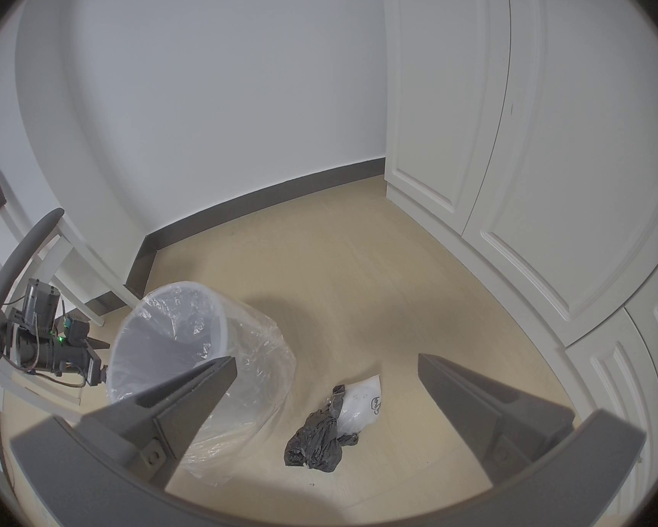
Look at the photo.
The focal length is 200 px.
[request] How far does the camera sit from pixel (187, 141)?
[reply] 53.5 cm
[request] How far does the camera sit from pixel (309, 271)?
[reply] 58.8 cm
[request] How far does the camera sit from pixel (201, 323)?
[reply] 27.8 cm
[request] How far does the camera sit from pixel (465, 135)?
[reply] 36.1 cm
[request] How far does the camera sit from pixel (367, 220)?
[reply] 72.6 cm
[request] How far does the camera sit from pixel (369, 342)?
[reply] 43.0 cm
